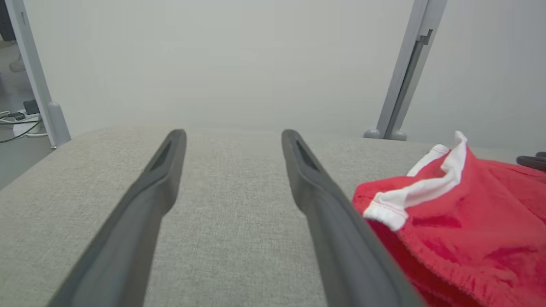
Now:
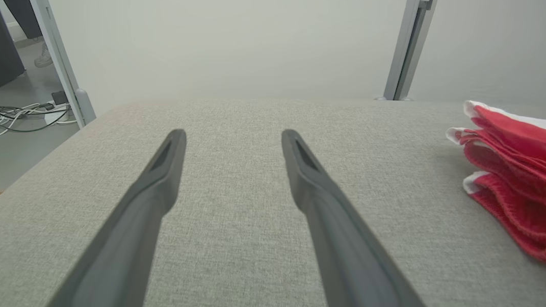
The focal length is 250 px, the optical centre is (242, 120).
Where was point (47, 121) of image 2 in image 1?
[15, 132]
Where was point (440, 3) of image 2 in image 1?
[438, 40]
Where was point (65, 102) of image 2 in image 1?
[37, 113]
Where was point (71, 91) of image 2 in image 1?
[44, 103]
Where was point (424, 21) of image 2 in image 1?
[421, 55]
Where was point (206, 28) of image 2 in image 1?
[196, 47]
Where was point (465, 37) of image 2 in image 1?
[460, 74]
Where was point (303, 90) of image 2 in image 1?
[294, 118]
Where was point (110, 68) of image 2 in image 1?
[88, 82]
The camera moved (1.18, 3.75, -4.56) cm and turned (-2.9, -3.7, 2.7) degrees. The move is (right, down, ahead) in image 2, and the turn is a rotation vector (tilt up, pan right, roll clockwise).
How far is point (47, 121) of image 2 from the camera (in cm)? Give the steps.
Same point in image 1: (15, 132)
Lens distortion: too large to triangulate
Depth ≈ 118.8 cm
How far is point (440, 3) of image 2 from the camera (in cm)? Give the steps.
Same point in image 1: (438, 40)
Lens distortion: too large to triangulate
Depth ≈ 56.5 cm
